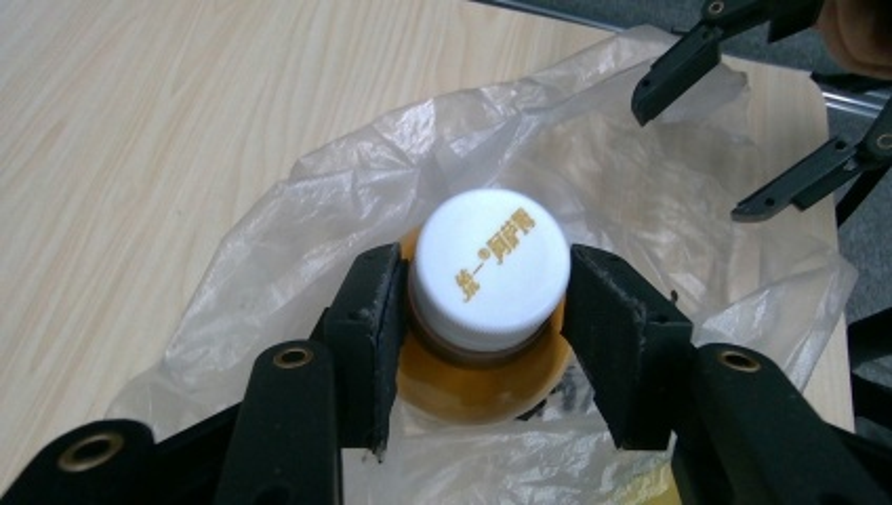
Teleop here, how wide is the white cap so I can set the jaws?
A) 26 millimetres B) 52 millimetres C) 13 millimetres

A

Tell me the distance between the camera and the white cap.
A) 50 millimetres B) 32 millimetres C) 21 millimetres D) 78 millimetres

D

